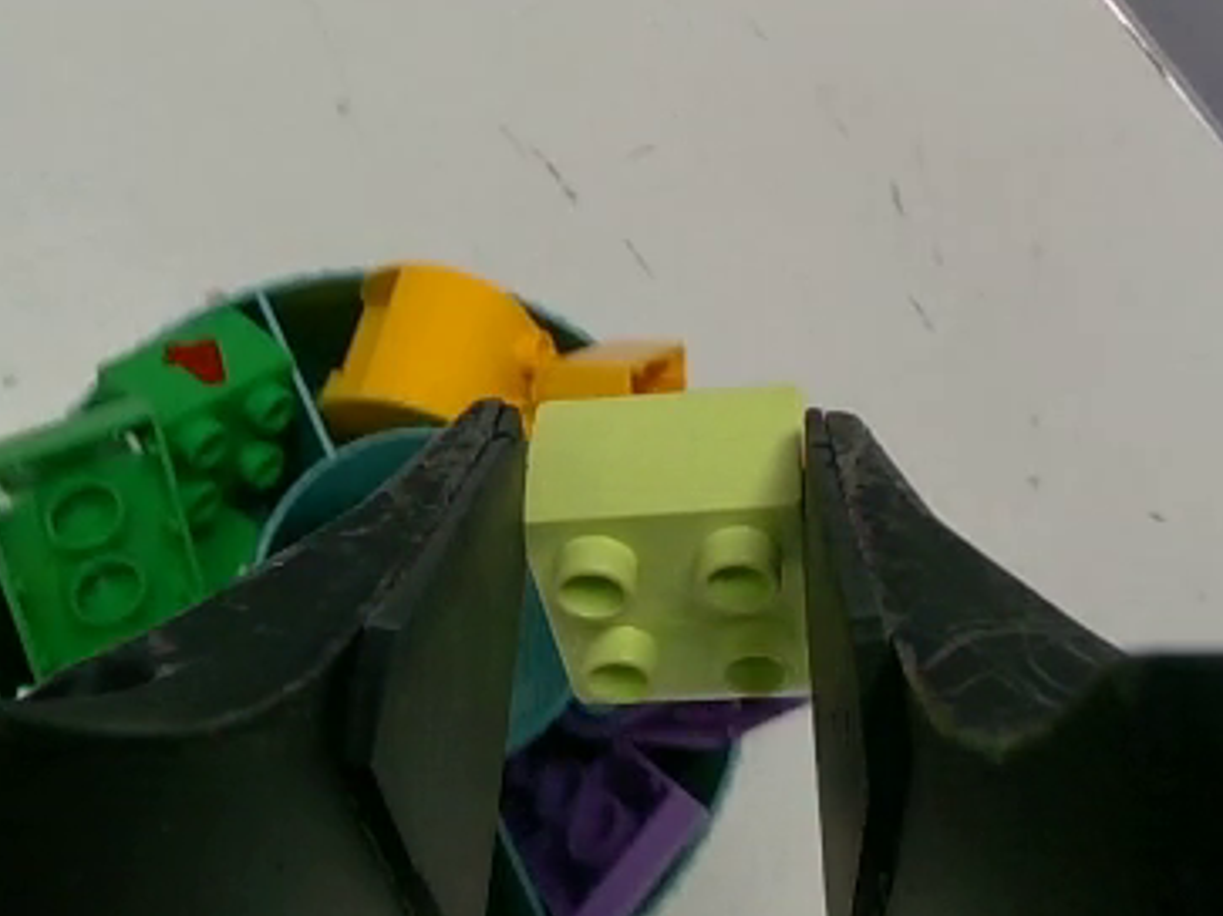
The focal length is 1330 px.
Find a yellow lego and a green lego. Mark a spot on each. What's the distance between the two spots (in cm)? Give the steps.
Yellow lego: pixel (662, 500), depth ≈ 14.1 cm
Green lego: pixel (79, 500), depth ≈ 23.1 cm
Gap across the image ≈ 10.7 cm
Depth gap = 23.1 - 14.1 = 9.0 cm
Straight-line distance = √(gap across the image² + depth gap²) = √(10.7² + 9.0²) = 14.0 cm
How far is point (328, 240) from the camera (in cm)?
38.1
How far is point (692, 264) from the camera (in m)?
0.429
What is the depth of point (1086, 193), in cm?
51.6
